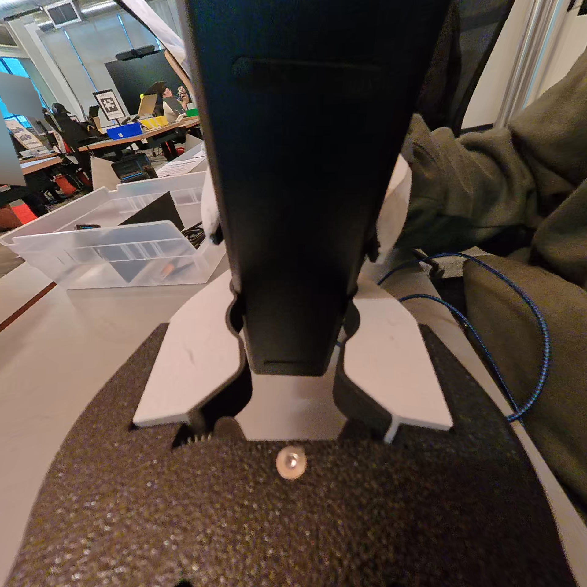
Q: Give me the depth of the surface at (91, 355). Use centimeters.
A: Around 28 cm.
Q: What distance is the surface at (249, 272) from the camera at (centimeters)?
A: Around 9 cm.
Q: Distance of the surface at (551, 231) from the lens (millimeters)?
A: Around 229 mm.
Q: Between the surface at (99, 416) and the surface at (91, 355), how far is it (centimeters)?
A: Around 29 cm.
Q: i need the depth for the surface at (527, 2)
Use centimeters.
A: Around 244 cm.
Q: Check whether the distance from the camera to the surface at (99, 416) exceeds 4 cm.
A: Yes.
